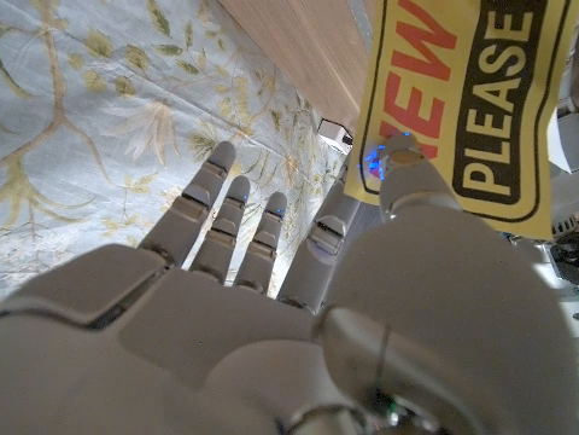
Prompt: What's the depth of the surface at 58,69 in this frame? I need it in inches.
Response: About 12.8 inches

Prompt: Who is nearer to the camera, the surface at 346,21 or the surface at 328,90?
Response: The surface at 346,21

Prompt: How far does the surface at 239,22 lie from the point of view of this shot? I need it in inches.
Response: About 19.3 inches

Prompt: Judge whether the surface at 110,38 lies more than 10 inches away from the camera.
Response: Yes

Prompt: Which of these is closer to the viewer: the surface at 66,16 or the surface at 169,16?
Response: The surface at 66,16

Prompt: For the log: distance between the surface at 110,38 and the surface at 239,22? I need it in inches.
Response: About 9.0 inches

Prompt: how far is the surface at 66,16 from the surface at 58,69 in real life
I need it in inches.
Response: About 2.3 inches

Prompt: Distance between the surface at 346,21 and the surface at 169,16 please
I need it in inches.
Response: About 10.2 inches

